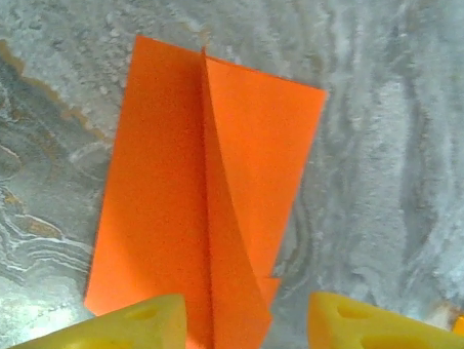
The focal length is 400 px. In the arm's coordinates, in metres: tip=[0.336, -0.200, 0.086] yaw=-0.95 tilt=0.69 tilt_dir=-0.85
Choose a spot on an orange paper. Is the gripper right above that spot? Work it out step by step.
Orange paper: at (215, 134)
Spot straight below the gripper: (119, 204)
Offset right in the picture ≈ 0.037 m
Offset up in the picture ≈ 0.021 m
Picture right, in the arm's axes = (cos(yaw), sin(yaw)) = (cos(-0.95), sin(-0.95)) = (0.582, -0.813)
Picture up, in the arm's axes = (-sin(yaw), cos(yaw)) = (0.813, 0.582)
Move = offset right · picture right + offset up · picture up = 0.037 · (0.582, -0.813) + 0.021 · (0.813, 0.582) = (0.039, -0.018) m
Goal = tip + move = (0.336, -0.200) + (0.039, -0.018) = (0.375, -0.218) m
Length of the move = √(0.039² + (-0.018)²) = 0.043 m
Lined up (within 0.02 m)? 0.043 ≥ 0.02, so no
